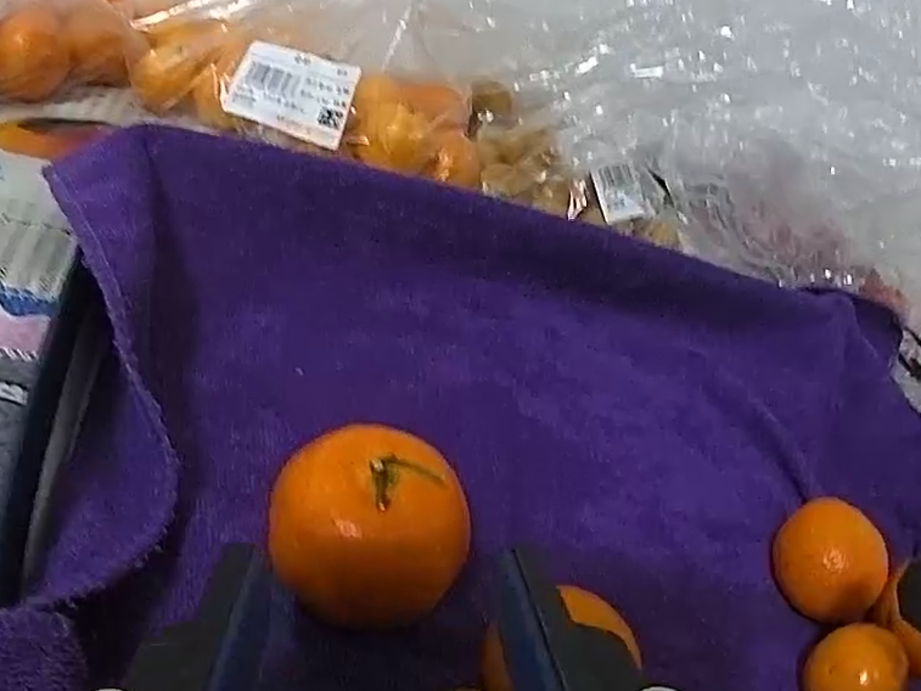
Q: Grasp planning: width of the orange seen at 370,510 in inches?
A: 1.6 inches
Q: As seen in the photo, which lies farther from the camera: the orange seen at 370,510 or the purple towel?
A: It's the purple towel.
Q: What is the Euclidean distance between the orange seen at 370,510 and the purple towel seen at 634,411 in inches?
A: 5.7 inches or so.
